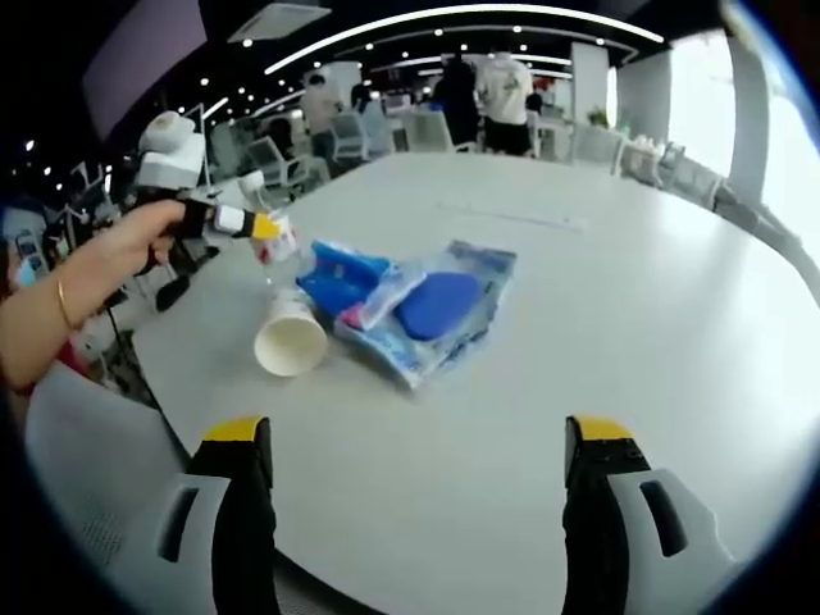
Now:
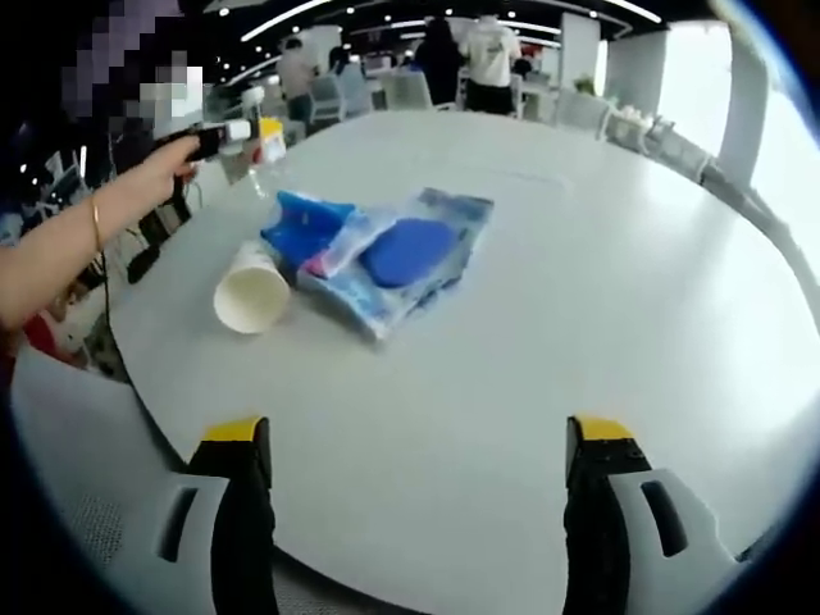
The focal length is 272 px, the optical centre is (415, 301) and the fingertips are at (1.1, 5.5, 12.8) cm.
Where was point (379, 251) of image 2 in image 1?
[412, 305]
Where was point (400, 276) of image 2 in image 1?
[431, 329]
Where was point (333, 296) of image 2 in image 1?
[370, 347]
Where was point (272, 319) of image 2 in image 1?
[310, 365]
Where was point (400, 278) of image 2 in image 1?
[432, 331]
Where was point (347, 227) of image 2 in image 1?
[383, 284]
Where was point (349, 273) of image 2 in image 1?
[384, 326]
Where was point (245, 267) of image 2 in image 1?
[285, 316]
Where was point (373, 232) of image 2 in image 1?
[406, 287]
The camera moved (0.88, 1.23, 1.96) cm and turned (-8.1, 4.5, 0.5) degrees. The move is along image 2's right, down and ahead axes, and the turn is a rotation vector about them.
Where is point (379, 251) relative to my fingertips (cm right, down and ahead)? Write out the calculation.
In image 1: (412, 305)
Lens distortion: too large to triangulate
Estimated depth ≈ 26.6 cm
Right of the camera = (x - centre x) × depth / focal length = (379 - 415) × 26.6 / 272 = -3.5 cm
Down from the camera = (y - centre y) × depth / focal length = (251 - 301) × 26.6 / 272 = -4.9 cm
Offset = (right, down, depth) - fingertips = (-3.5, -4.9, 26.6) - (1.1, 5.5, 12.8) = (-4.6, -10.4, 13.8) cm
Between the fingers? no
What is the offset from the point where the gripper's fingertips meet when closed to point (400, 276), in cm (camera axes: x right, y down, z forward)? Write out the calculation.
In image 1: (431, 329)
Lens distortion: too large to triangulate
Estimated depth ≈ 24.9 cm
Right of the camera = (x - centre x) × depth / focal length = (400 - 415) × 24.9 / 272 = -1.4 cm
Down from the camera = (y - centre y) × depth / focal length = (276 - 301) × 24.9 / 272 = -2.3 cm
Offset = (right, down, depth) - fingertips = (-1.4, -2.3, 24.9) - (1.1, 5.5, 12.8) = (-2.5, -7.8, 12.1) cm
Between the fingers? no
